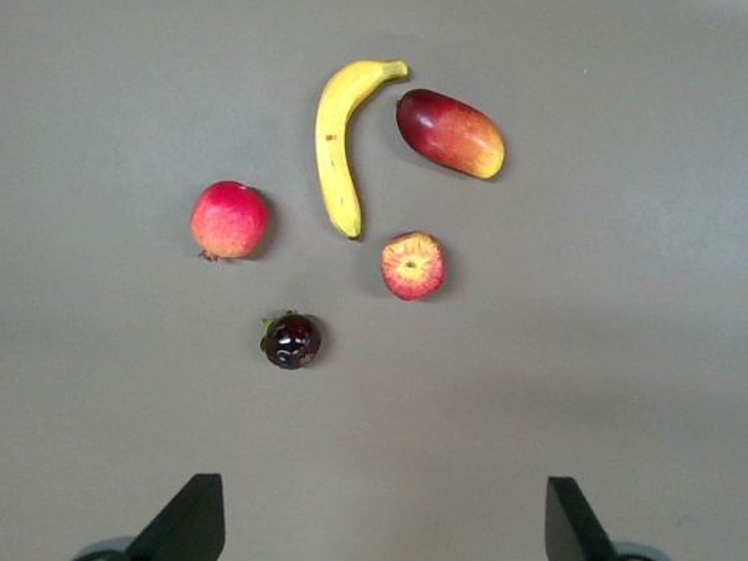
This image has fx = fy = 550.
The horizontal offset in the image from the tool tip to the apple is 6 millimeters right.
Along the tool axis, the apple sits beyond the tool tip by 393 millimeters.
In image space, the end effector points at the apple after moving up.
